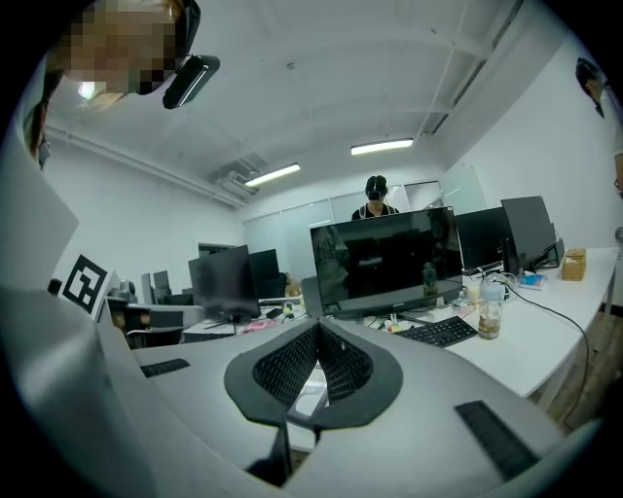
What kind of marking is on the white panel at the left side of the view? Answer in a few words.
A black and white square marker
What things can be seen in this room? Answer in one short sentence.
There are people, desks, several monitors, a keyboard, a clear container, cables and ceiling lights.
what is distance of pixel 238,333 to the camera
2.2ft
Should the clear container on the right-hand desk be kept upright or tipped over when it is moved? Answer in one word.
Upright
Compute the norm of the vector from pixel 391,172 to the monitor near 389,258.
11.0ft
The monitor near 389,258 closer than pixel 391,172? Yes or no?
Yes
